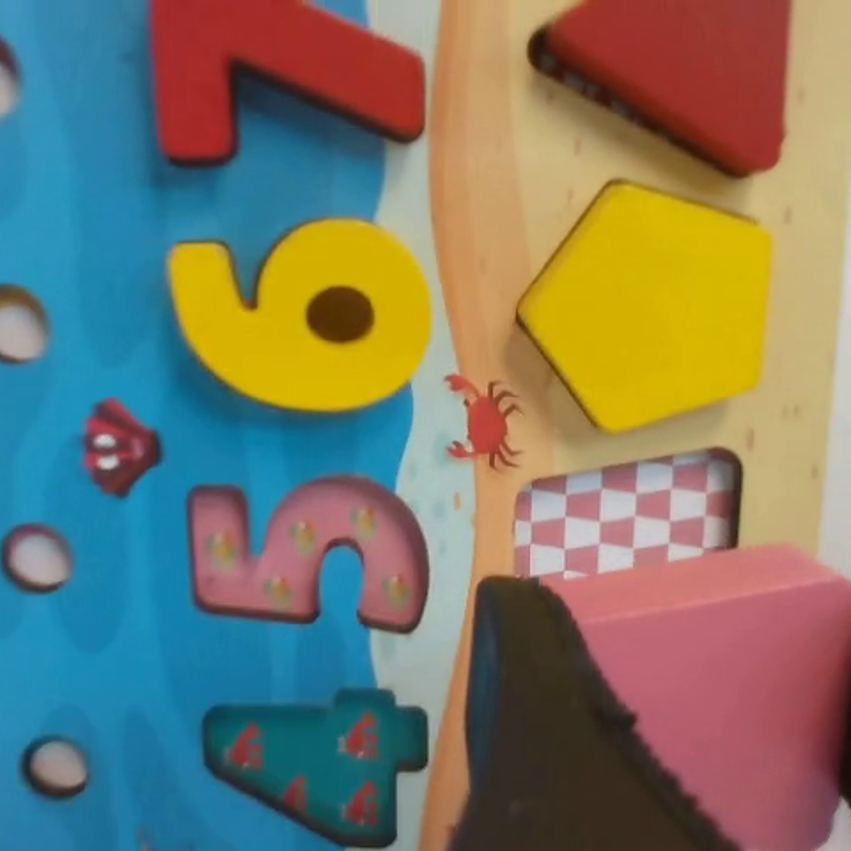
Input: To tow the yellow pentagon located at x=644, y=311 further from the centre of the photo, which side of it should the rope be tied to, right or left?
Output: right
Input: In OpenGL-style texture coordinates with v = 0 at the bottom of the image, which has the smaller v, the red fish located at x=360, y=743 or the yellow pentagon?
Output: the red fish
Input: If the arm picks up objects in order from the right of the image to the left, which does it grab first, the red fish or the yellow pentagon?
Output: the yellow pentagon
